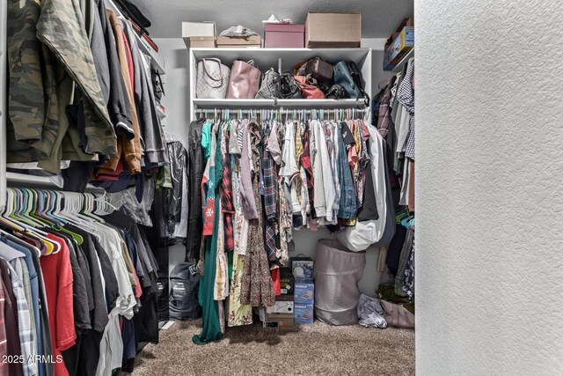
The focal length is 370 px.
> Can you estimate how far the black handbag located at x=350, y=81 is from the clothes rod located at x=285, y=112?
52 centimeters
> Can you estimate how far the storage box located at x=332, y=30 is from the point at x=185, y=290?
215 centimeters
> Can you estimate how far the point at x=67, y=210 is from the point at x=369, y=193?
178 centimeters
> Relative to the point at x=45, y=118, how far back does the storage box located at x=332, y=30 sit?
130 centimeters
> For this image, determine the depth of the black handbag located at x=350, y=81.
270 centimeters
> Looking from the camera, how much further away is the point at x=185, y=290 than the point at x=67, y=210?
86 centimeters
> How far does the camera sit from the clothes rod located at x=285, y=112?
279 centimeters
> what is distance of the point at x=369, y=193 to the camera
246 centimeters
